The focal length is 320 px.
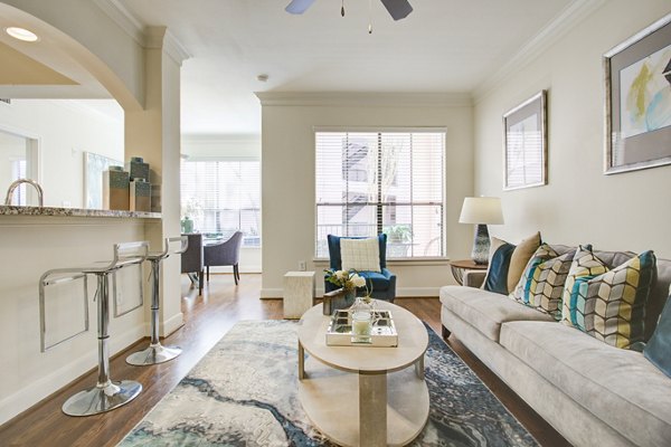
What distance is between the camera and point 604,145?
2252 millimetres

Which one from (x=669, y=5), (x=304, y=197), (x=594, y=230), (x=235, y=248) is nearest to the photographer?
(x=669, y=5)

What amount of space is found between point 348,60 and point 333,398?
3.12 meters

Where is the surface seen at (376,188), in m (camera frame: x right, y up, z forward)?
(0.56, 0.49, 4.46)

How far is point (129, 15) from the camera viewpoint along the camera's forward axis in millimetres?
2600

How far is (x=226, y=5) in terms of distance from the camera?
2.51 meters

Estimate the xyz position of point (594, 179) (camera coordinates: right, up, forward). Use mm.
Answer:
(1898, 324, 2373)

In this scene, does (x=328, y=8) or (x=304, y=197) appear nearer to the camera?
(x=328, y=8)

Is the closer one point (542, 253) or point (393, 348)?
point (393, 348)

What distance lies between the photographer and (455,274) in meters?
3.59

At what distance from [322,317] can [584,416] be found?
136 cm

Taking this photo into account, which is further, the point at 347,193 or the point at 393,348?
the point at 347,193

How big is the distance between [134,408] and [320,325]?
3.75ft

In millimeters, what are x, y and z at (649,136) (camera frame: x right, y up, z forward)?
(1871, 517, 1931)

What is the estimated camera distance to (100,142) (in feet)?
17.4

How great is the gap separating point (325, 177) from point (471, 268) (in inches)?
87.3

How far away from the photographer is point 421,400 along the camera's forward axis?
70.3 inches

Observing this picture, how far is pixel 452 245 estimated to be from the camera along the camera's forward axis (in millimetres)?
4391

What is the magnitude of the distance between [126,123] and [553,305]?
11.9 ft

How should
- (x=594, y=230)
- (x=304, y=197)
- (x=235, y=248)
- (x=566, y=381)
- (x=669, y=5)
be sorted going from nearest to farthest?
(x=566, y=381) → (x=669, y=5) → (x=594, y=230) → (x=304, y=197) → (x=235, y=248)

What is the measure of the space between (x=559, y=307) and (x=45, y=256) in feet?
10.4

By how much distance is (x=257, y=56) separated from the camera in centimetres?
330

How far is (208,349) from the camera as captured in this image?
267 centimetres
